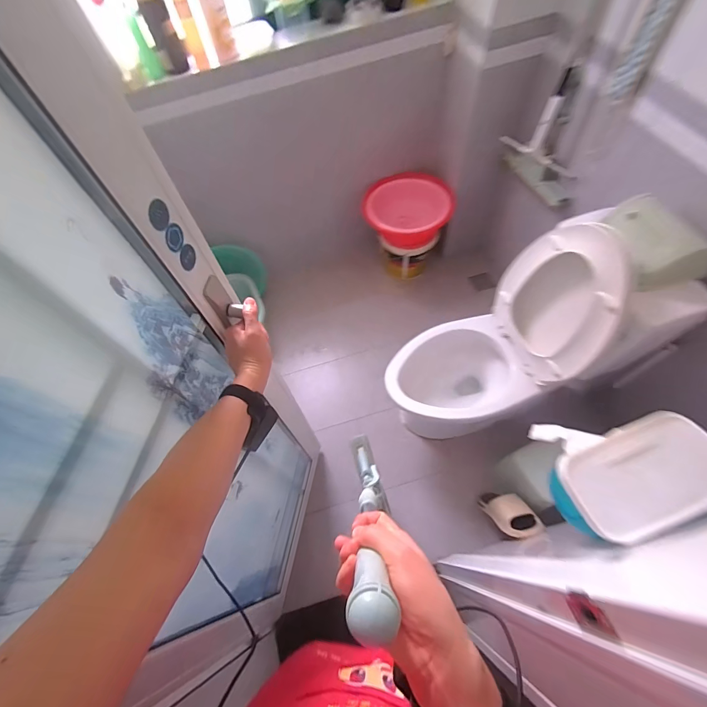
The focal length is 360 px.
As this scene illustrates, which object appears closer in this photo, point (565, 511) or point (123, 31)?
point (565, 511)

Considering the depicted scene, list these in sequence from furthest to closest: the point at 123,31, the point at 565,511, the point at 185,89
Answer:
the point at 185,89
the point at 123,31
the point at 565,511

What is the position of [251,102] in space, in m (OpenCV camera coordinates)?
(-0.417, -1.018, 1.443)

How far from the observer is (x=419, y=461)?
1447 millimetres

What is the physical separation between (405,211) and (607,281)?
0.906 meters

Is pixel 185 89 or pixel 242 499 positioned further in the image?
pixel 185 89

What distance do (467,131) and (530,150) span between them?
0.257 m

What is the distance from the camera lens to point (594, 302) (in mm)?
860

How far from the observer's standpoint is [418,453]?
1453 mm

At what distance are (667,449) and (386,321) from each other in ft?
5.656

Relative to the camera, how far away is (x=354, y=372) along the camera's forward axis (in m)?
1.568

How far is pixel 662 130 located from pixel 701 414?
0.790 meters

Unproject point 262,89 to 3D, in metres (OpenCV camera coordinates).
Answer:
(-0.366, -1.046, 1.413)

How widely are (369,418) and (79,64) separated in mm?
1368

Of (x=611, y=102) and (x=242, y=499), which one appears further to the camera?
(x=611, y=102)

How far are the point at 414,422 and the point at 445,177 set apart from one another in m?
1.128

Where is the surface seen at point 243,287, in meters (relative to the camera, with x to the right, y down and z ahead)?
(-0.447, -0.265, 1.426)

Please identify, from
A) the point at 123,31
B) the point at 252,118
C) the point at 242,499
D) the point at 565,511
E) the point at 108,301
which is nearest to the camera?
the point at 108,301

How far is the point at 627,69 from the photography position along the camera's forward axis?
0.931m

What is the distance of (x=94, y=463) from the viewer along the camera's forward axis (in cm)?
34.8

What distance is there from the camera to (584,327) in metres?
0.910

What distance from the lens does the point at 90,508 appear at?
13.87 inches

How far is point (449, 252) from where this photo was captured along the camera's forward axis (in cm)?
192.8
